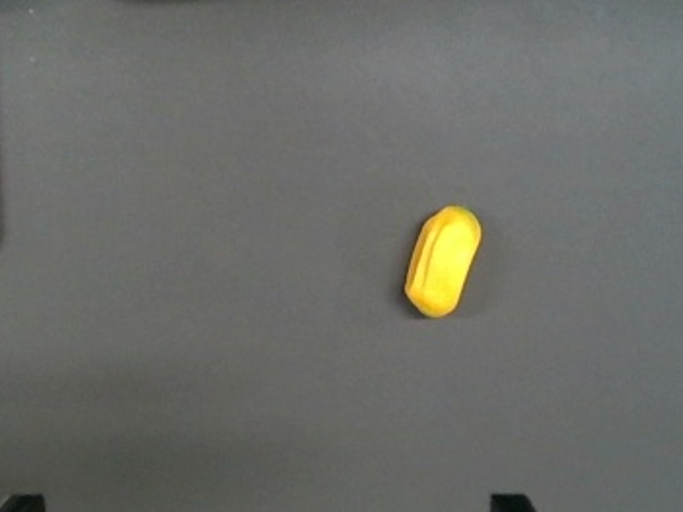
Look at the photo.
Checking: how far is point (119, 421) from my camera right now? About 0.60 m.
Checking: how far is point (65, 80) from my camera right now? About 0.56 m.
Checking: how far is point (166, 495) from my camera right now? About 0.61 m.
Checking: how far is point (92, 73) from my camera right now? About 0.56 m.
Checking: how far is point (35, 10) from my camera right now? About 0.55 m.
